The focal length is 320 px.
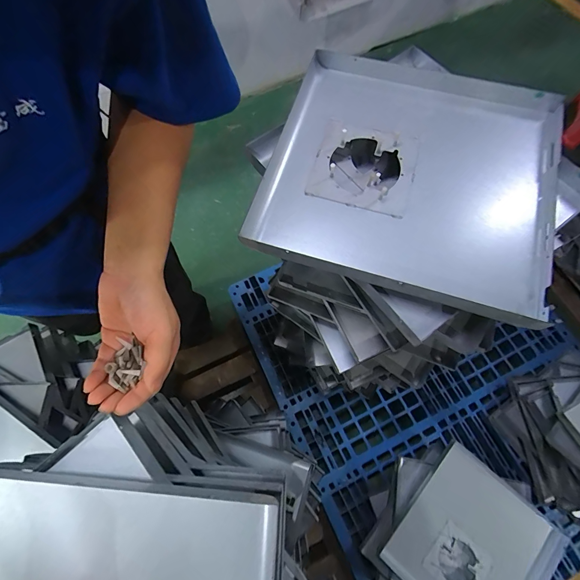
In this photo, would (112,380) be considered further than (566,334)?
No

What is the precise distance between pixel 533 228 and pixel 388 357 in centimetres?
29.8

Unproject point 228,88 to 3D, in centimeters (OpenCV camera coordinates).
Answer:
(-5.8, -19.2, 30.2)

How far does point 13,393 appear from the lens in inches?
22.63

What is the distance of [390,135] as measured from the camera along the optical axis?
0.422 metres

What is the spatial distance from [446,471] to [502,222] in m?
0.705

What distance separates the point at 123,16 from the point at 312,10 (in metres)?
0.862

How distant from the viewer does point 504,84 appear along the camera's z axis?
1.374 ft

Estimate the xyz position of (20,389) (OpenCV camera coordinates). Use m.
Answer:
(-0.499, 0.183, 0.585)

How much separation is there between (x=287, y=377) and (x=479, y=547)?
2.094ft

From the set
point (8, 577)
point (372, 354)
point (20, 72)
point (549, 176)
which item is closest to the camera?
point (20, 72)

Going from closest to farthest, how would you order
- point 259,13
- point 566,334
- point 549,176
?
point 549,176 → point 566,334 → point 259,13

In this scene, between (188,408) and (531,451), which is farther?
(531,451)

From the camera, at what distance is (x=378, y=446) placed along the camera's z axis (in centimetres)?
93.1

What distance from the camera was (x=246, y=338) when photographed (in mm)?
1095

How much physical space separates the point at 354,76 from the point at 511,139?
0.751 ft

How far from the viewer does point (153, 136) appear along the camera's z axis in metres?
0.322

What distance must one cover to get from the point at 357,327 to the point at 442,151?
27.9 cm

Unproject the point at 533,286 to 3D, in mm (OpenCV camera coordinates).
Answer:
(277, -4, 359)

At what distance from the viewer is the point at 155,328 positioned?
0.974ft

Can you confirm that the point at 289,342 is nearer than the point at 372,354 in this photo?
No

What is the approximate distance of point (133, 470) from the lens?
1.140ft

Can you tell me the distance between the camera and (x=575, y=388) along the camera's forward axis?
2.606 feet
